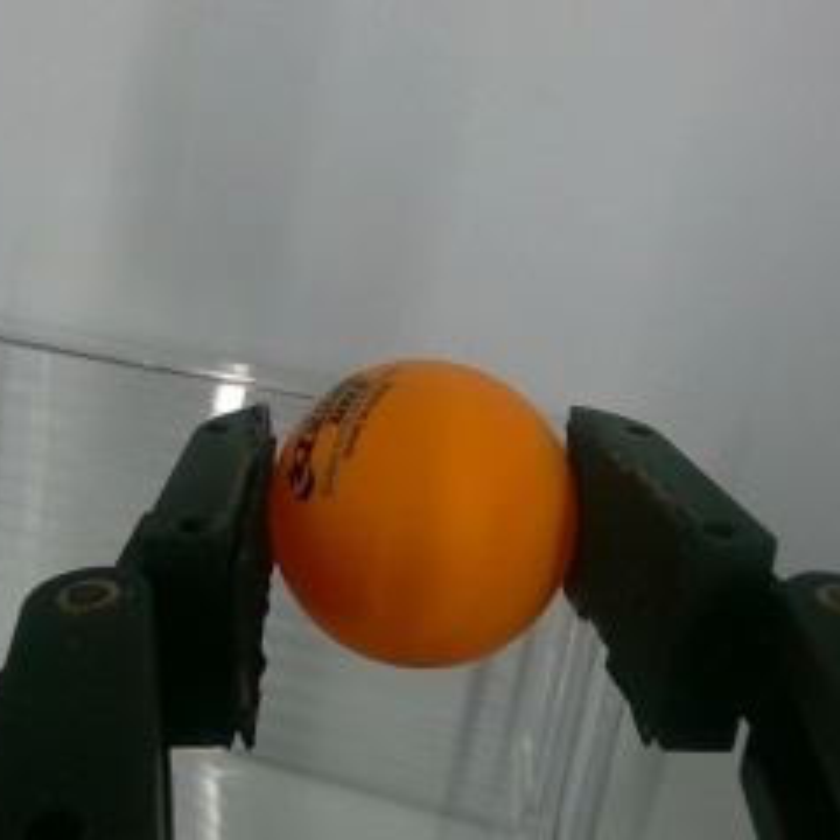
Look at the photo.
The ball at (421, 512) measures 3.4 cm across.
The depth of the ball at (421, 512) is 7.5 cm.
